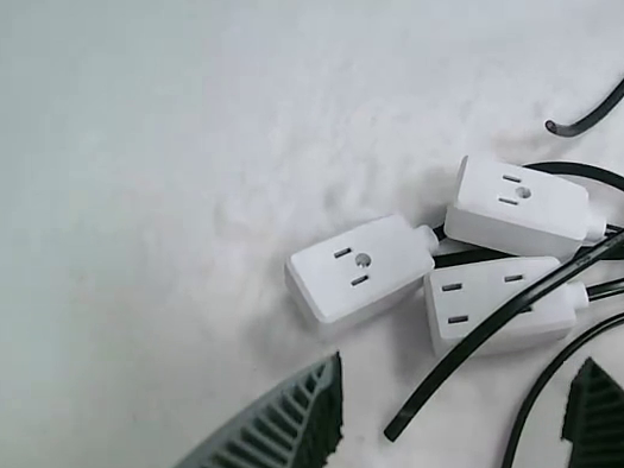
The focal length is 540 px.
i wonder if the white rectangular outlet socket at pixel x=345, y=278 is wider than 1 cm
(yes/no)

yes

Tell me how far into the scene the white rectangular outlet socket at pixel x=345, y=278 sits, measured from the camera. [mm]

Roughly 164 mm.

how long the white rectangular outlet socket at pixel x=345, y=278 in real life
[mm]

close to 45 mm

